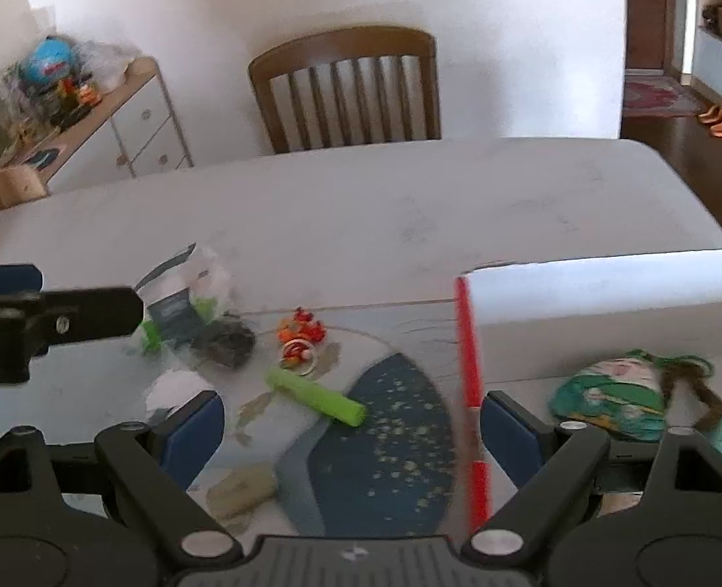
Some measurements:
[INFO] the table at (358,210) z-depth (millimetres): 539
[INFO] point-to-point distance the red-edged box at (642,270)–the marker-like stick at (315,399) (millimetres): 240
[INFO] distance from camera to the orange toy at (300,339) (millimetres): 398
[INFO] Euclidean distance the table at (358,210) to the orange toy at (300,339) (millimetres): 196
